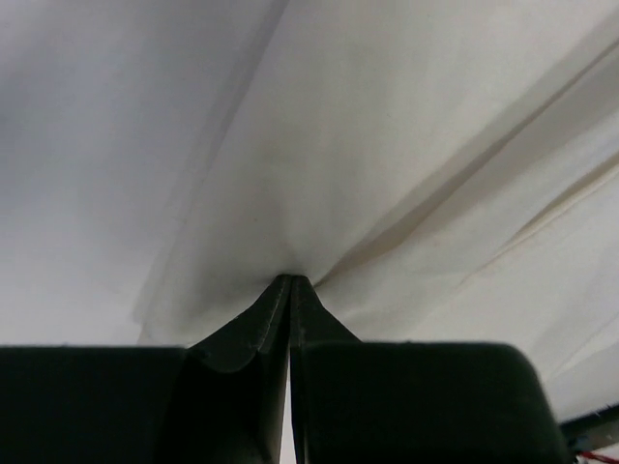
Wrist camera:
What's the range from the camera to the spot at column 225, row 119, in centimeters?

From where the picture was taken, the spot at column 225, row 119 is about 10.5 centimeters away.

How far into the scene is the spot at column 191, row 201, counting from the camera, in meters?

Seen from the camera, the spot at column 191, row 201 lies at a depth of 0.123 meters.

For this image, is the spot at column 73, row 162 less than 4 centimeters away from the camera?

no

